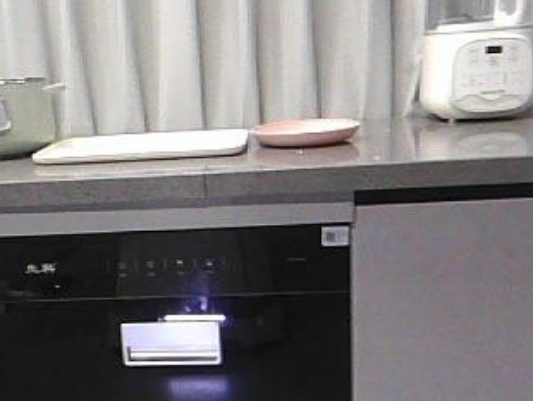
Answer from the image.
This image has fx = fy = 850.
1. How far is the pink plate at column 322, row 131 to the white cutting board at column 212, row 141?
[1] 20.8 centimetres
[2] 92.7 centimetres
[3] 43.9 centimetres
[1] 20.8 centimetres
